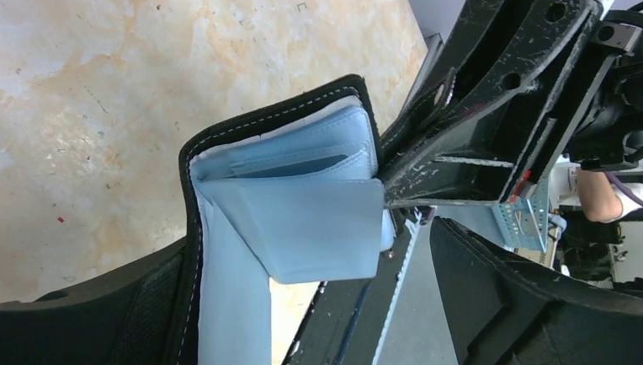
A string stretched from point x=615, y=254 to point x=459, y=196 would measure 5.89m.
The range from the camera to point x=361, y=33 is 0.46m.
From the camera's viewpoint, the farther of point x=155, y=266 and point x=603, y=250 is point x=603, y=250.
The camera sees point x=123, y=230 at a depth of 0.22m.
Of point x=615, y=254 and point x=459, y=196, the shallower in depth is point x=459, y=196.
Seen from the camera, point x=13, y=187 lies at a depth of 0.18m.
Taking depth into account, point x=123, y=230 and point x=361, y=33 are 0.37m apart.
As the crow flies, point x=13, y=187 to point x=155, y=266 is 0.15m.
